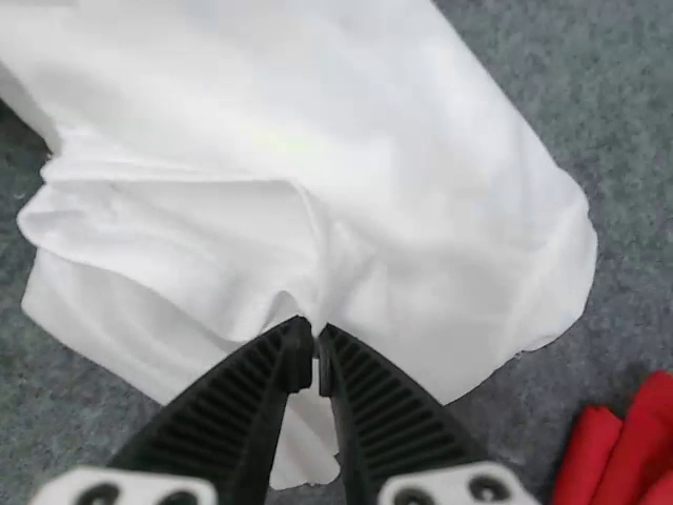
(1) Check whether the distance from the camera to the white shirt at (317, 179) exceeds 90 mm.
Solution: Yes.
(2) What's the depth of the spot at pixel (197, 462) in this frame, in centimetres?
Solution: About 7.9 cm.
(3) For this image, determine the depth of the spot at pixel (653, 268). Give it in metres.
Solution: About 0.229 m.
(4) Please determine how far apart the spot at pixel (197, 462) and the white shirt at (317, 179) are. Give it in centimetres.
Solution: About 9.7 cm.
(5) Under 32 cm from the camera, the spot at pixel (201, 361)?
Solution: Yes.
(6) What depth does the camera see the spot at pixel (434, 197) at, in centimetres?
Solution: About 16.8 cm.
